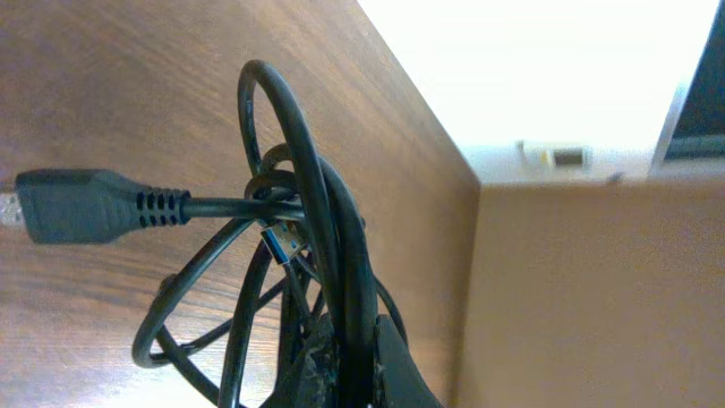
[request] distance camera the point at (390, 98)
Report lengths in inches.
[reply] It's about 22.2 in away.
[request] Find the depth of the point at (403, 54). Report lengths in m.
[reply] The point at (403, 54) sits about 0.572 m away.
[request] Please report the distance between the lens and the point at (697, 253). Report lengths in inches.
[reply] Roughly 28.5 in from the viewpoint.
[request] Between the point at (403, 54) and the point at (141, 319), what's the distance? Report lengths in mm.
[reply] roughly 495 mm
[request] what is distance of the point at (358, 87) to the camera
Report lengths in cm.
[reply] Estimated at 49.1 cm.
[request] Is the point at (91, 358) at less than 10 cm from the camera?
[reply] No
